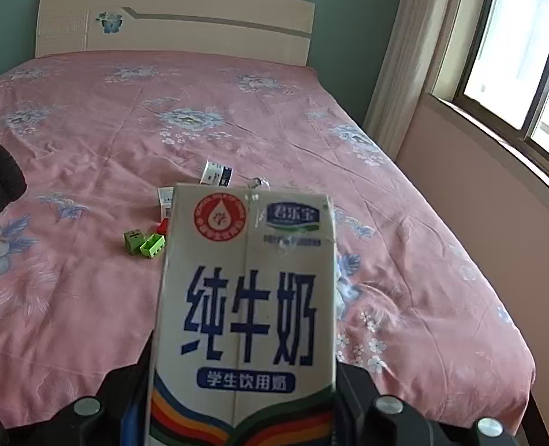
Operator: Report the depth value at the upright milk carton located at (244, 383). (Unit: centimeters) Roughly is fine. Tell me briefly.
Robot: 8 cm from the camera.
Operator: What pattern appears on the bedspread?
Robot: The bedspread is decorated with scattered floral motifs in pale blue and white.
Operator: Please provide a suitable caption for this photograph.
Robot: A carton is held upright by a gripper in front of a bed in a room with a window.
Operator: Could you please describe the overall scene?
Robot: The photograph shows a bedroom in which a large bed with a pale headboard stands near a window and a curtain. A carton bearing Chinese characters dominates the foreground, with parts of a dark gripper visible on either side of it. Several small objects, including green ones, rest on the bed behind the carton.
